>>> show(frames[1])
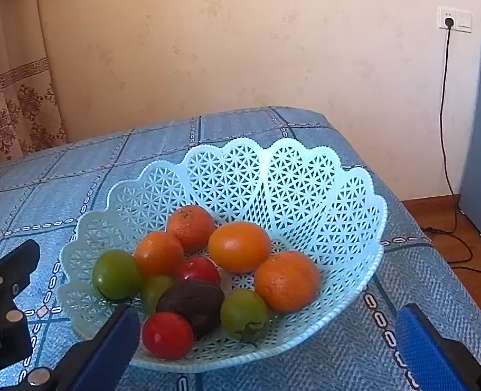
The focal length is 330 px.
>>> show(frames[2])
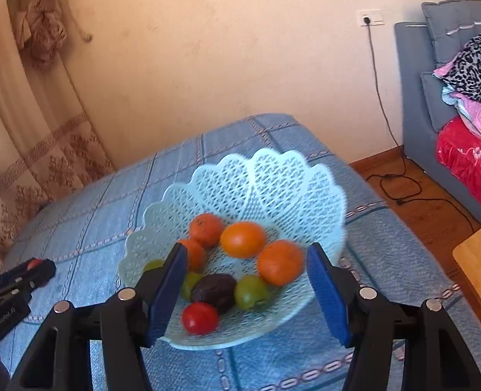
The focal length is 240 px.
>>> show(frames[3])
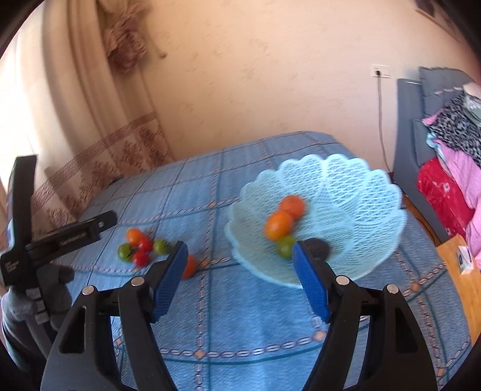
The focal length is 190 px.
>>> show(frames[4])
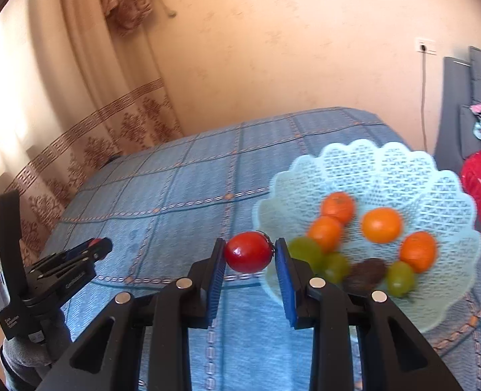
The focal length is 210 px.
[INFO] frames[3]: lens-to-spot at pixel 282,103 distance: 99.0 centimeters.
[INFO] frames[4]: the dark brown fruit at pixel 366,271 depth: 12.7 centimeters.
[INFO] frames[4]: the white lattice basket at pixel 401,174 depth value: 18.5 centimeters.
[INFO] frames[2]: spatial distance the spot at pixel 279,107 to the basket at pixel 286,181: 96.3 centimeters.
